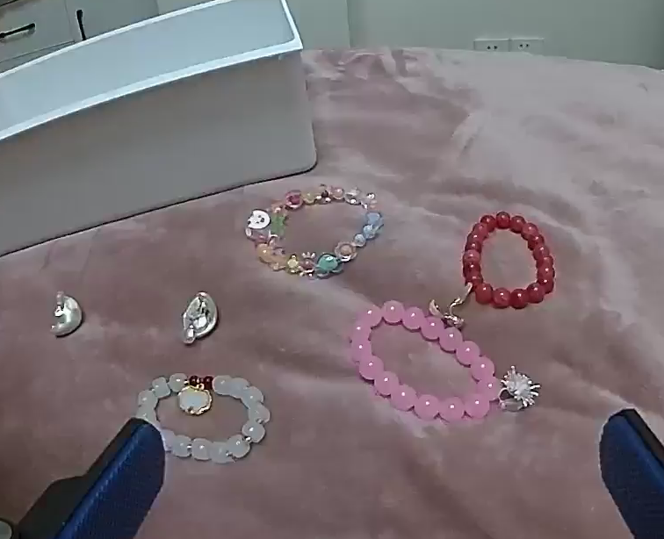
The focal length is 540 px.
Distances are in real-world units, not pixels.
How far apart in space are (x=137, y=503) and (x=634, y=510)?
98 millimetres

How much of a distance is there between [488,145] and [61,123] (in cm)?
29.9

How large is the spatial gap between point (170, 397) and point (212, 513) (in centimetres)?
7.1

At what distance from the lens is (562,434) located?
22.0 centimetres

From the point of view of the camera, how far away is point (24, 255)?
1.176 ft

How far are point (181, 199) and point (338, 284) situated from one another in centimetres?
15.0

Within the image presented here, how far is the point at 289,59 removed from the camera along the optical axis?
0.318 m

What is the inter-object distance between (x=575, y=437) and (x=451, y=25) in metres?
1.090

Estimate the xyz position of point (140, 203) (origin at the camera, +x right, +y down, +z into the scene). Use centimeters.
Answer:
(-14.0, -4.8, 37.4)

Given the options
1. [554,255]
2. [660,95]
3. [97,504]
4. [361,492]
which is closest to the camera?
[97,504]

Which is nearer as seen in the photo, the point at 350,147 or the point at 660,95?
the point at 350,147

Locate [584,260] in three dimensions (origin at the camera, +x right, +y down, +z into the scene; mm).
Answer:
(147, -5, 291)

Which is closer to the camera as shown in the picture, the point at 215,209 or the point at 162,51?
the point at 215,209

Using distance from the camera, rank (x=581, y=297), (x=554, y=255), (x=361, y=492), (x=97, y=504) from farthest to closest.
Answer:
(x=554, y=255) > (x=581, y=297) > (x=361, y=492) > (x=97, y=504)

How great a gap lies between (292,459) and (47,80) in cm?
41.6

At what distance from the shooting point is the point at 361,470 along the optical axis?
22.4 cm

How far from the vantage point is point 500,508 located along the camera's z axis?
0.654ft

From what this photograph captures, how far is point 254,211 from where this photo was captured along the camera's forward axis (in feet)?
1.105

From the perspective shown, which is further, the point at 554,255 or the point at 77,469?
the point at 554,255

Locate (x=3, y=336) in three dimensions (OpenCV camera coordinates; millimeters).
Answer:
(-216, 44, 305)

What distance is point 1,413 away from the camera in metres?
0.263

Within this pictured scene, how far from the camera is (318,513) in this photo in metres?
0.212

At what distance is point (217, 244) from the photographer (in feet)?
1.089
